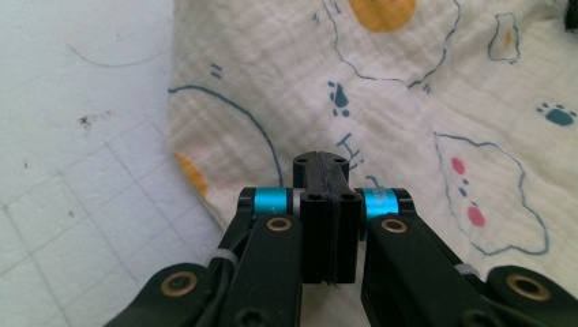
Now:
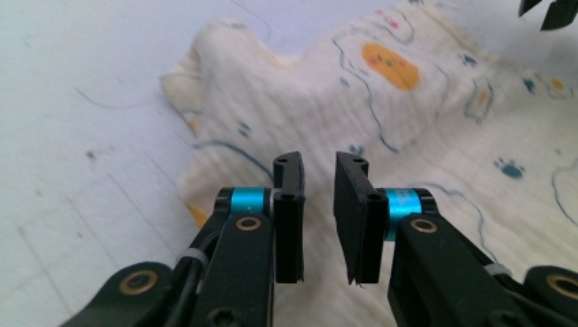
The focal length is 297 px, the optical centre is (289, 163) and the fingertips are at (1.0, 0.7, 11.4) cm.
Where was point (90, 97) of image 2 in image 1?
[85, 55]
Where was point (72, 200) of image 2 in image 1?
[63, 173]
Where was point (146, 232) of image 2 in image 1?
[147, 210]
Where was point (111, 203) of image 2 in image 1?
[107, 177]
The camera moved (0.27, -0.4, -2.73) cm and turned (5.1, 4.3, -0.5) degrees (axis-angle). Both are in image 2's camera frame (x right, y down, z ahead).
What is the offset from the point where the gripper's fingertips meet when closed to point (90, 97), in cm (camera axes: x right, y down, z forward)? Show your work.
In image 1: (85, 55)
Lens distortion: small
Corrected for the turn = (85, 55) rotated by (-5.1, -4.3, 0.5) degrees = (58, 77)
Parallax in x = 58 − 90 = -32 px
Pixels from centre = 58 − 289 = -231 px
Depth = (focal length × move right − pixels from centre × move ahead) / parallax = (297 × 0.27 − (-231) × (-2.73)) / (-32) = (80.19 − 630.63) / (-32) = -550.44 / (-32) = 17.2 cm
Right of the camera = (x − centre x) × depth / focal length = (90 − 289) × 17.2 / 297 = -11.5 cm
Down from the camera = (y − centre y) × depth / focal length = (97 − 163) × 17.2 / 297 = -3.8 cm
From the fingertips = (right, down, depth) − fingertips = (-11.5, -3.8, 17.2) − (1.0, 0.7, 11.4) = (-12.5, -4.5, 5.8) cm
Would closing now pinch that exact spot? no
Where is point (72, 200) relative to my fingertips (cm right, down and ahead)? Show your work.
In image 1: (63, 173)
Lens distortion: small
Corrected for the turn = (63, 173) rotated by (-5.1, -4.3, 0.5) degrees = (24, 199)
Parallax in x = 24 − 72 = -48 px
Pixels from centre = 24 − 289 = -265 px
Depth = (focal length × move right − pixels from centre × move ahead) / parallax = (297 × 0.27 − (-265) × (-2.73)) / (-48) = (80.19 − 723.45) / (-48) = -643.26 / (-48) = 13.4 cm
Right of the camera = (x − centre x) × depth / focal length = (72 − 289) × 13.4 / 297 = -9.8 cm
Down from the camera = (y − centre y) × depth / focal length = (200 − 163) × 13.4 / 297 = 1.7 cm
From the fingertips = (right, down, depth) − fingertips = (-9.8, 1.7, 13.4) − (1.0, 0.7, 11.4) = (-10.8, 1.0, 2.0) cm
Would closing now pinch that exact spot? no
